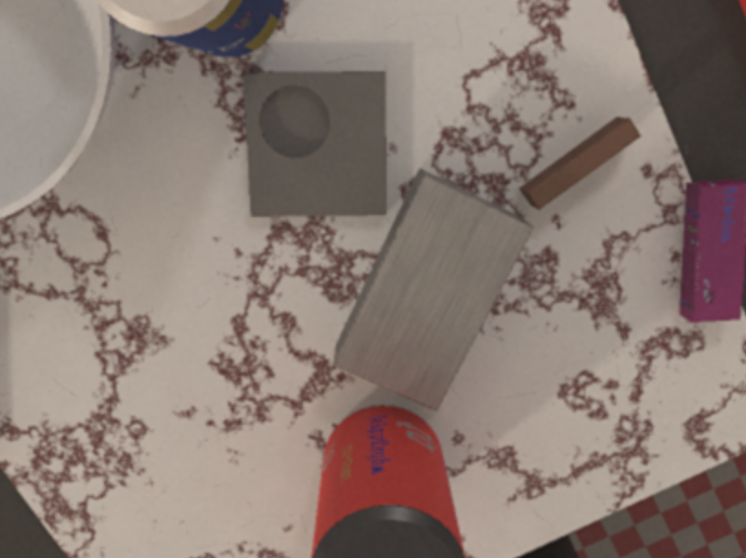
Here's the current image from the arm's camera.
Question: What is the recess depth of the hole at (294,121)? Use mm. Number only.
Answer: 5

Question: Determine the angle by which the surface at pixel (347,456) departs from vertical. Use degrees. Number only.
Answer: 0

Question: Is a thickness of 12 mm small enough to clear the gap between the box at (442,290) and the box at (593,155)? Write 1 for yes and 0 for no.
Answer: 0

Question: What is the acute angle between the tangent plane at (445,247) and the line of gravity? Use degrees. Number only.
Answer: 90

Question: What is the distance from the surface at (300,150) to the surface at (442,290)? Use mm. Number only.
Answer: 99

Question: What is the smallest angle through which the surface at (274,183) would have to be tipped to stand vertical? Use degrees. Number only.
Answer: 90

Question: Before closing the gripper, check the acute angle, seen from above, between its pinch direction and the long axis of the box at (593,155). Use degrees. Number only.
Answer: 38

